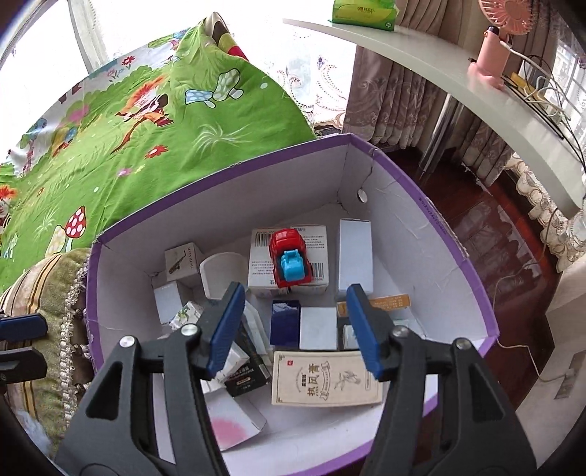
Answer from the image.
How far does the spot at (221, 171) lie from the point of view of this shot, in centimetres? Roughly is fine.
19 centimetres
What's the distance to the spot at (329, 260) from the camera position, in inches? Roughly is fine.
10 inches
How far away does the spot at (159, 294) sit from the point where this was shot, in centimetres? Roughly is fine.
21 centimetres
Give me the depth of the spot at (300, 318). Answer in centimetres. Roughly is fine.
19 centimetres
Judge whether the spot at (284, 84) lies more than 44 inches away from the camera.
No
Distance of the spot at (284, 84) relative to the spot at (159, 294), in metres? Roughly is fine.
0.74 metres
